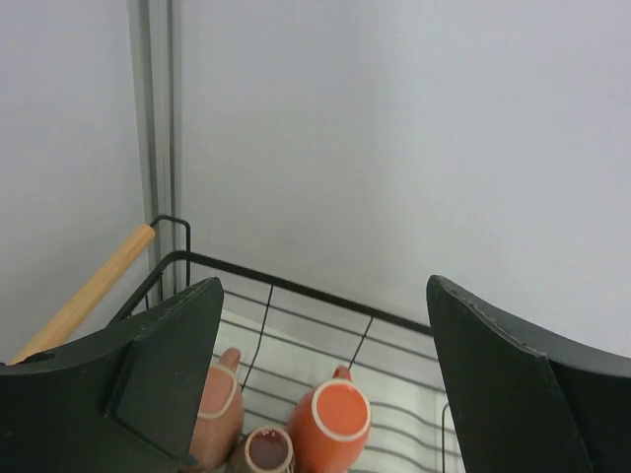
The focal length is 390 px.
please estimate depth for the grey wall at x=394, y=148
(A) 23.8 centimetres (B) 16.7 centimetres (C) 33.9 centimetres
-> C
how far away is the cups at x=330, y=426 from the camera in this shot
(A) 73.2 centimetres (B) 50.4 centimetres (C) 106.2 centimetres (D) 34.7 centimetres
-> D
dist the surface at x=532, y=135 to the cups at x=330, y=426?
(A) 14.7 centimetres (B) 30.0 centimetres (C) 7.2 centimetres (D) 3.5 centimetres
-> B
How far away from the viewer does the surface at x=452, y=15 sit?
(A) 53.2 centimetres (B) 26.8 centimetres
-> B
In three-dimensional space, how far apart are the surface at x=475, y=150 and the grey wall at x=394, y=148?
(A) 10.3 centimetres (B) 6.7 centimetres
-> B
